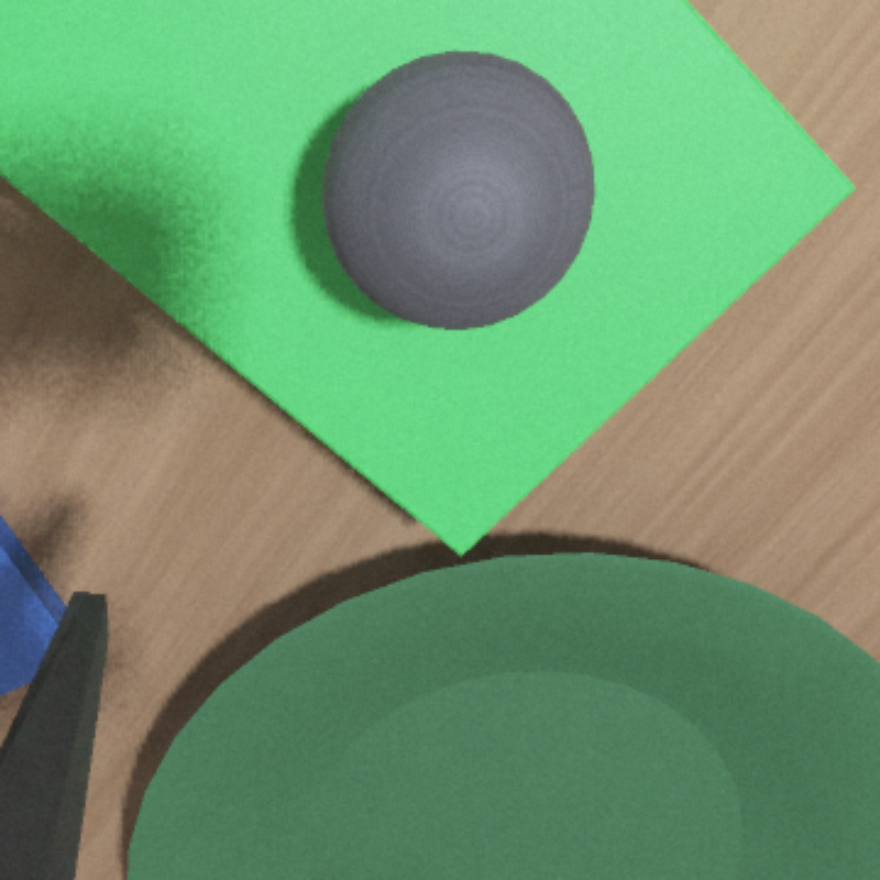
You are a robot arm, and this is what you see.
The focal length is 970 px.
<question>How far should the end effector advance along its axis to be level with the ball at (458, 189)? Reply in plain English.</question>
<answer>About 14 mm along the axis.</answer>
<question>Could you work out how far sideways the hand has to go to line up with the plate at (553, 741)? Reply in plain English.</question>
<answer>Approximately 96 mm to the right.</answer>
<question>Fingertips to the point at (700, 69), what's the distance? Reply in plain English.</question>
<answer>The fingertips are 132 mm from the point at (700, 69).</answer>
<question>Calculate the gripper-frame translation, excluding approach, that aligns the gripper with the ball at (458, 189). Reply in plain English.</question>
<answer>Shift 58 mm to the right and 54 mm up.</answer>
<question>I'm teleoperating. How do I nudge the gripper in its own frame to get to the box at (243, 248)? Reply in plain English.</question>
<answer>26 mm to the right, 38 mm up and 54 mm forward, relative to the hand.</answer>
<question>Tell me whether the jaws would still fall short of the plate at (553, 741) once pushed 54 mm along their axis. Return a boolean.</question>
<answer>true</answer>
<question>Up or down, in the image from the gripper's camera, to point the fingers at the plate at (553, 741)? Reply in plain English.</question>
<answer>It has to go down to point at the plate at (553, 741).</answer>
